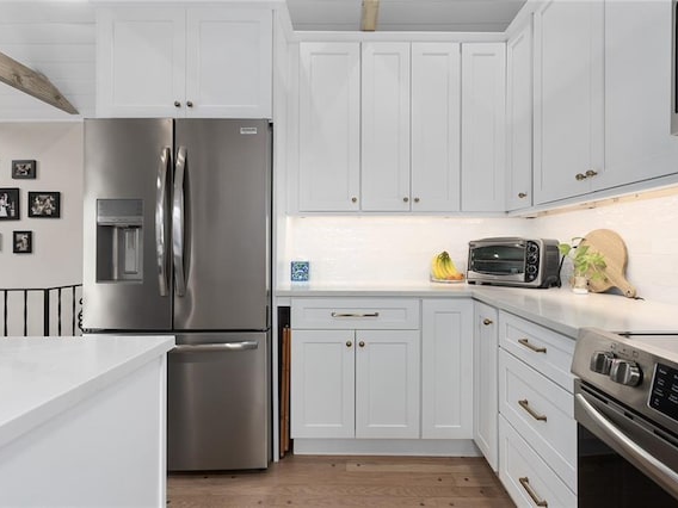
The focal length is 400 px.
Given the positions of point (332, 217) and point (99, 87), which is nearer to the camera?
point (99, 87)

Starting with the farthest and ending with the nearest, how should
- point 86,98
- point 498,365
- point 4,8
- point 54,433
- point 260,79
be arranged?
point 86,98
point 4,8
point 260,79
point 498,365
point 54,433

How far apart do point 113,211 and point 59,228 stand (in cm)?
257

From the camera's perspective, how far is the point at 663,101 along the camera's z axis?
4.11 ft

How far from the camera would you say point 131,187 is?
6.94ft

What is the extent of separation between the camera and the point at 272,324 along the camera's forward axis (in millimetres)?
2223

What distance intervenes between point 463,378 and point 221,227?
1571mm

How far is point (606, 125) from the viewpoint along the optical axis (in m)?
1.54

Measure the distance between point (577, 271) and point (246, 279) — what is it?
5.68 feet

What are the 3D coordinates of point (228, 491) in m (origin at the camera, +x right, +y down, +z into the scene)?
(-0.55, 1.19, 2.00)

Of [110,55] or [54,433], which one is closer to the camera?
[54,433]

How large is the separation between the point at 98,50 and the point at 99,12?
0.21 meters

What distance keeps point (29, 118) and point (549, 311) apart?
494cm

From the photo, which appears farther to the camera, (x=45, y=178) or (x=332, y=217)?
(x=45, y=178)

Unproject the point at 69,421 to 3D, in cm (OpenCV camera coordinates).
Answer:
(-43, 27, 66)

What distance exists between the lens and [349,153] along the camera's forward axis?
102 inches

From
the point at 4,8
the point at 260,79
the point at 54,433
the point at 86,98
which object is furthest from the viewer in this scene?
the point at 86,98

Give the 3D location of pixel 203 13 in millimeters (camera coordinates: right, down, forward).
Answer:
(-742, -1324, 2220)

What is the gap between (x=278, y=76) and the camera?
2.34 m

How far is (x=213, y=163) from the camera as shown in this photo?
2103 mm

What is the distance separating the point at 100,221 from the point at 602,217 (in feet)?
8.68

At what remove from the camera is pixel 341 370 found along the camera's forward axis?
2.24 metres

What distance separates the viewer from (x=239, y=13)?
2.21m
